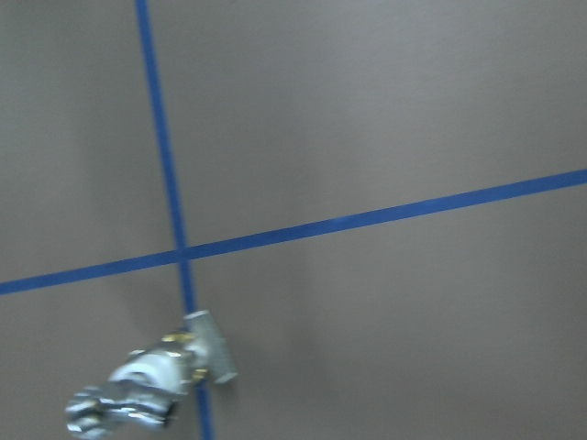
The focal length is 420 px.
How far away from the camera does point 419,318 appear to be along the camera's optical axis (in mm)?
309

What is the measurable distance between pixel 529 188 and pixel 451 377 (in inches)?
5.76

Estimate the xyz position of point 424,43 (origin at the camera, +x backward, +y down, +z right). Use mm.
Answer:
(-313, -130, 96)

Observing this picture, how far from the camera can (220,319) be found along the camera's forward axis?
32.9cm

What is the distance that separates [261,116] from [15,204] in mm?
221

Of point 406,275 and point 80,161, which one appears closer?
point 406,275

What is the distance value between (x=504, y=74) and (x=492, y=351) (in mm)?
199

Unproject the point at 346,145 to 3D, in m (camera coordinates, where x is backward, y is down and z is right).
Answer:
(-0.319, -0.055, 0.040)

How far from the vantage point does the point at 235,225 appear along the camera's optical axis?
0.33 metres

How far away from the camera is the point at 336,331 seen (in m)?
0.32

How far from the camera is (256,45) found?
0.33 m

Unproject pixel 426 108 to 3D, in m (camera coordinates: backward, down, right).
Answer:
(-0.312, -0.081, 0.098)

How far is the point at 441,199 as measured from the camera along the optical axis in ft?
1.01

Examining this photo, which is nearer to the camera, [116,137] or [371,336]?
[371,336]

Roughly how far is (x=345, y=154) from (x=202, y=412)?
0.749 feet

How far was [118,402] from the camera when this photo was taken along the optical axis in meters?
0.22

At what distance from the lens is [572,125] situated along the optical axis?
0.30 metres

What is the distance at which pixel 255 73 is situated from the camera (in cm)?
33.0

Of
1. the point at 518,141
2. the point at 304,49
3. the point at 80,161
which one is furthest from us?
the point at 80,161

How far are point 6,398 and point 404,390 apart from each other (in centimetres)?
32.4

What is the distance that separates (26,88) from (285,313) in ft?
0.94

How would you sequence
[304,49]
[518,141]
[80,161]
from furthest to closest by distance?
1. [80,161]
2. [304,49]
3. [518,141]

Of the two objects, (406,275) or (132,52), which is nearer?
(406,275)
